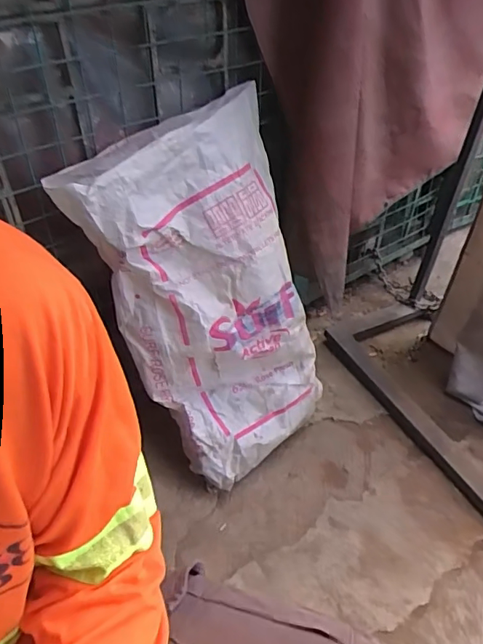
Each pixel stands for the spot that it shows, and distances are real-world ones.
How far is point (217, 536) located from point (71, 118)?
782mm

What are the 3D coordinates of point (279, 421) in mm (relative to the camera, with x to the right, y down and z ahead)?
(78, 204, 1038)

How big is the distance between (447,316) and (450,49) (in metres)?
0.67

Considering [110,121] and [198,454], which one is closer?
[110,121]

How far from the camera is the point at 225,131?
83.1 cm

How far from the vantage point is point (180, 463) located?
1.05 meters

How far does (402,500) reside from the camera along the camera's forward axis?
3.411 feet

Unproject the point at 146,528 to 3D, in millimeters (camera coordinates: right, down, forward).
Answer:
(-68, 148, 364)

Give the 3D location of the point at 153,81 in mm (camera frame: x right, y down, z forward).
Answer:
(-140, -385, 813)

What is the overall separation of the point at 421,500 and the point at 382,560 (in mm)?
163

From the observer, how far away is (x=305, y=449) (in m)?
1.13

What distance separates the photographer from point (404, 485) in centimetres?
106.5

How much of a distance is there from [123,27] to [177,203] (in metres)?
0.26

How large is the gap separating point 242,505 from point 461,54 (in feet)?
3.50

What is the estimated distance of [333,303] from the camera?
1.14 m

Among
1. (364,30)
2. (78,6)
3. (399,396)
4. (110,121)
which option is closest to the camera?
(78,6)

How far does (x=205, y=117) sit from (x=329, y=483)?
75.4 cm

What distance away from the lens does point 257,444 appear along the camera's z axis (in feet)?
3.30

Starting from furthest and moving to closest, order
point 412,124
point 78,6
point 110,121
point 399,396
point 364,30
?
point 399,396 → point 412,124 → point 364,30 → point 110,121 → point 78,6

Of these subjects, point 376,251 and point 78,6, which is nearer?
point 78,6

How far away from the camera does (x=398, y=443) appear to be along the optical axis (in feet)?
3.76

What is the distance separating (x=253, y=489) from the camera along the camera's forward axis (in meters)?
1.04

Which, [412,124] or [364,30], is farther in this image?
[412,124]
